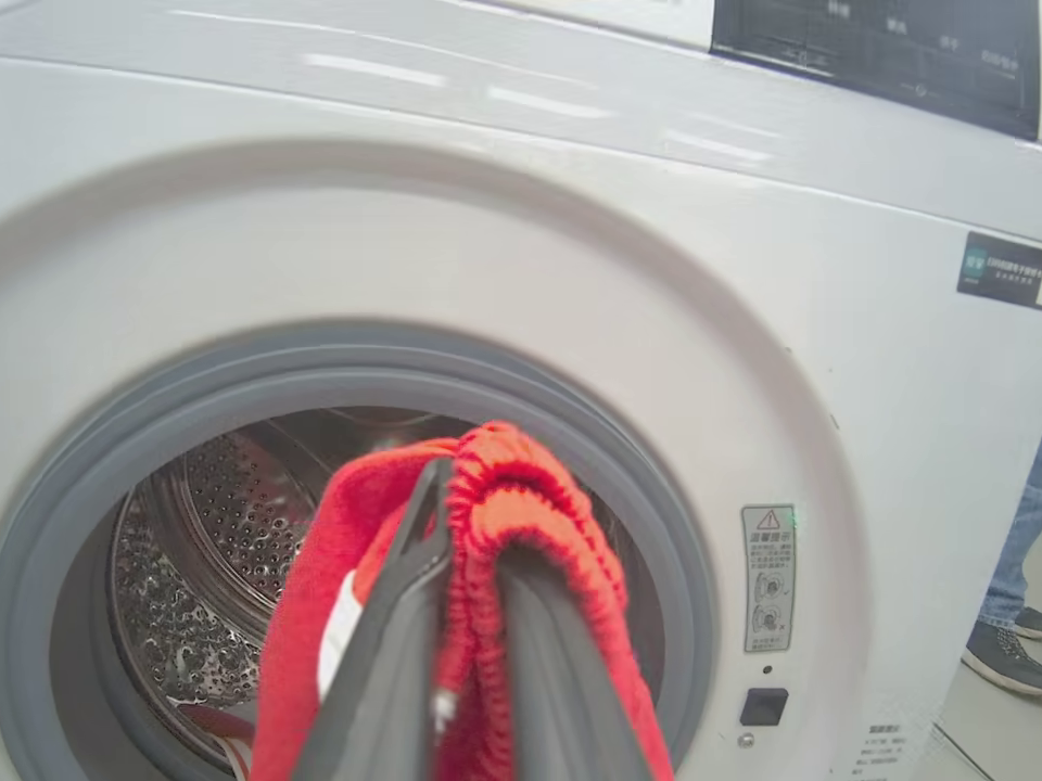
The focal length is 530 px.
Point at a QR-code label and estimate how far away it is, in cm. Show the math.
Pixel: (1018, 270)
Opposite edges: (1011, 304), (1025, 245)
Size in pixels = sqrt((1025 - 1011)^2 + (304 - 245)^2) = 61 px
Real size ≈ 2.4 cm
Depth = focal length * real size / size in pixels = 530 * 2.4 / 61 = 20.9 cm
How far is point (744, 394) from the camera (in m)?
0.21
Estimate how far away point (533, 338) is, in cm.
19.5
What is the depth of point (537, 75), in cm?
17.1
